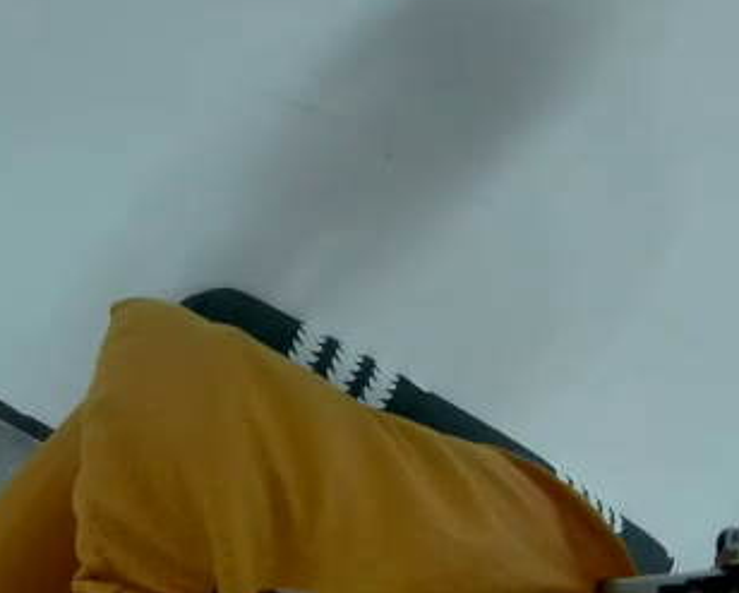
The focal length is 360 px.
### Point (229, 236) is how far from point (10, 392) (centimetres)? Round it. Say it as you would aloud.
sixty-nine centimetres

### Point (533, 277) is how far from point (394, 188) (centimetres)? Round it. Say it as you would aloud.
twenty-five centimetres

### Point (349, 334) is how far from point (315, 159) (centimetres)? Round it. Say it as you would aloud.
twenty-six centimetres

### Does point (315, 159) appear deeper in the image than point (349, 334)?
no

